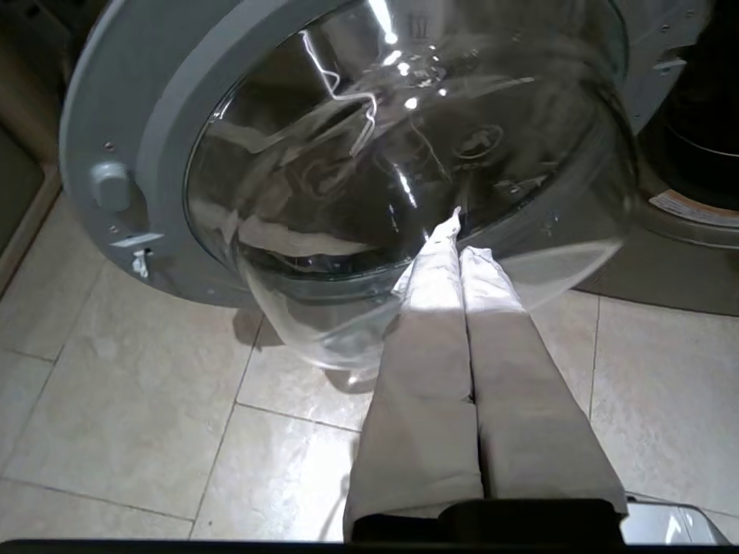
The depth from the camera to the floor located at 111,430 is 968 millimeters.
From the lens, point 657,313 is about 1063 millimeters away.
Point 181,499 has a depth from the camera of 928 millimeters.
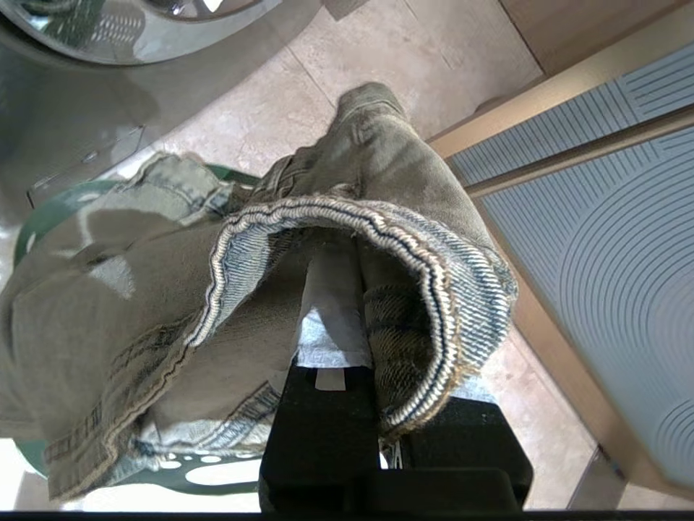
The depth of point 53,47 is 335 millimeters.
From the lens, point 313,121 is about 986 millimeters away.
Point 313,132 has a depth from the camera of 976 millimeters.
